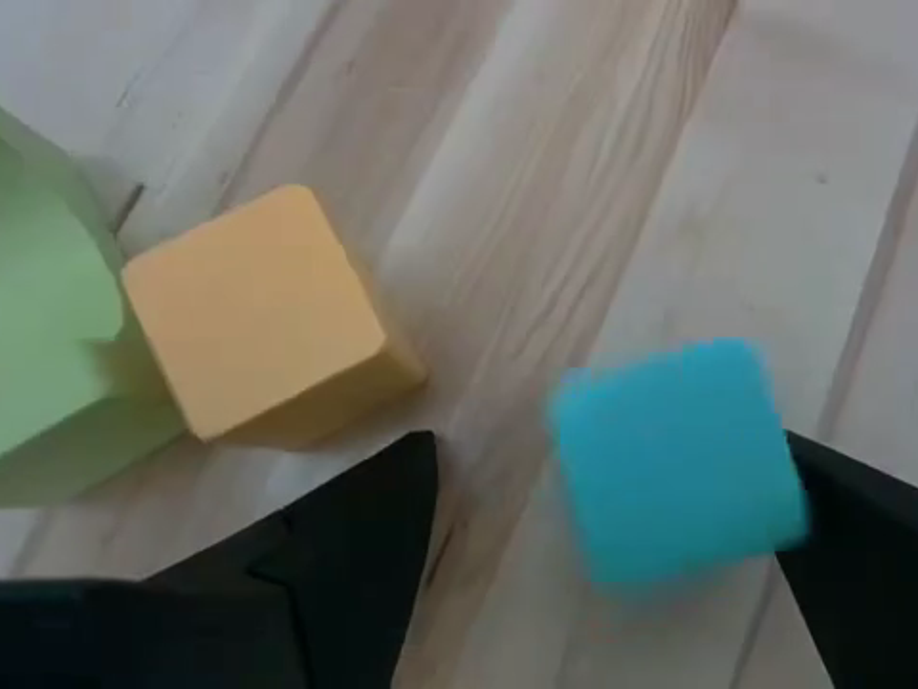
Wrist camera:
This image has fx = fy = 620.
Input: Relative to the photo, should the small light blue cube at x=676, y=460 be pushed down or up so it arrives at the small orange cube at x=257, y=312?
Output: Up
Input: Which way must the light green block at x=4, y=333 move to reach the small light blue cube at x=676, y=460, left or right?
Output: Right
Input: Which way must the small light blue cube at x=676, y=460 move to reach the small orange cube at x=257, y=312, left or right?
Output: Left
Input: Which vertical direction in image space decreases the gripper's distance from the light green block at x=4, y=333?
Output: Up
